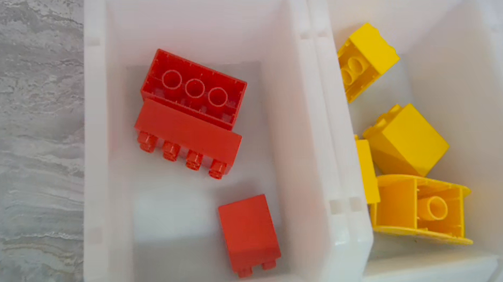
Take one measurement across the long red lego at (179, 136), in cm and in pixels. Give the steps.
True size: about 6.3 cm
Edges: (137, 120), (234, 158)
Size in pixels = sqrt((234 - 137)^2 + (158 - 120)^2) = 104 px
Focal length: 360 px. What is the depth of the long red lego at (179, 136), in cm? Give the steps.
Depth = focal length * true size / size in pixels = 360 * 6.3 / 104 = 21.8 cm
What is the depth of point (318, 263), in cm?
19.0
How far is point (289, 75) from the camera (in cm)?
21.4
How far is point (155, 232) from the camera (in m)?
0.234
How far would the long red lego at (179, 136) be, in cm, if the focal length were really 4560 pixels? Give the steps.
Depth = focal length * true size / size in pixels = 4560 * 6.3 / 104 = 276.2 cm
